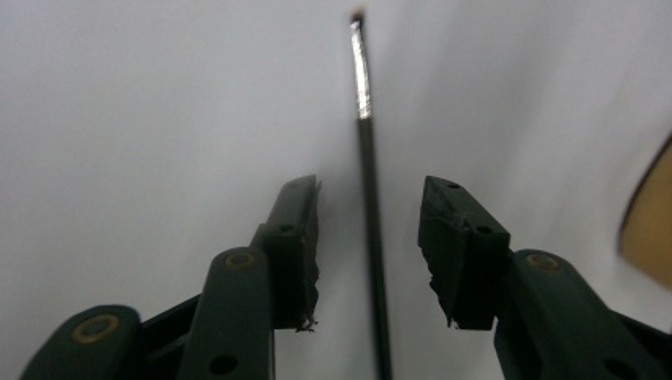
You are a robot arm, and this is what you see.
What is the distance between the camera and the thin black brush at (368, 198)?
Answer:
About 12.7 cm
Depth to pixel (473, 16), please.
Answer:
About 11.8 cm
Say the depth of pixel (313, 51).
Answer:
About 11.5 cm
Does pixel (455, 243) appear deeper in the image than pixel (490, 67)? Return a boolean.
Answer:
False
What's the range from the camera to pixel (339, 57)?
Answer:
About 11.6 cm
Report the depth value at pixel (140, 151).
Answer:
About 11.5 cm
